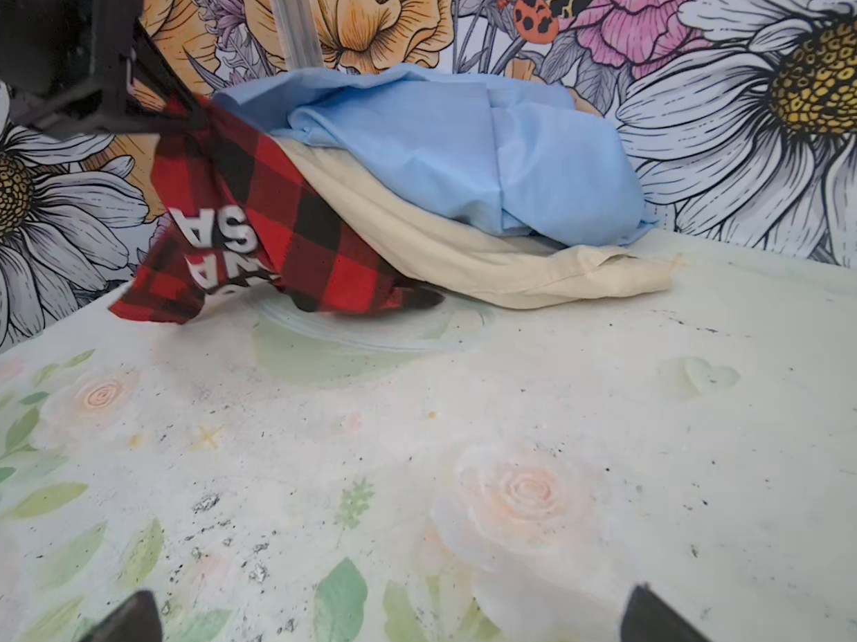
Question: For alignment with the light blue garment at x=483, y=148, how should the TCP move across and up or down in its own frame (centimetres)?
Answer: To line the gripper up with the light blue garment at x=483, y=148 in its own frame, it should move 8.7 centimetres right and 5.0 centimetres up.

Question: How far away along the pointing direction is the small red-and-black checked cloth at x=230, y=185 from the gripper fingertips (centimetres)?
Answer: 31.8 centimetres along the approach axis.

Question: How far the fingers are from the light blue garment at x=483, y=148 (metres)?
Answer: The fingertips are 0.390 metres from the light blue garment at x=483, y=148.

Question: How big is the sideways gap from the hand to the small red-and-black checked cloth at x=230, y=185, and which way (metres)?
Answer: Around 0.121 metres left.

